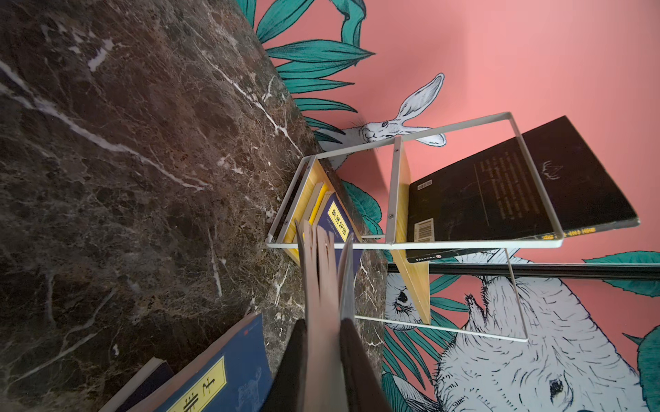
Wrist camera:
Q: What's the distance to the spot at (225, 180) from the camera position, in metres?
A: 0.329 metres
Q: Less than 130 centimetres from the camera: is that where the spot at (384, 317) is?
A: Yes
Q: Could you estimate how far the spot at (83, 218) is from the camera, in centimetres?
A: 19.9 centimetres
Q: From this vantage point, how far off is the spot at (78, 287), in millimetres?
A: 192 millimetres
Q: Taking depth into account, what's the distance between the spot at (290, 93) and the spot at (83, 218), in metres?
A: 0.392 metres
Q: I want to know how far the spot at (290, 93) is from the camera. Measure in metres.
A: 0.489 metres
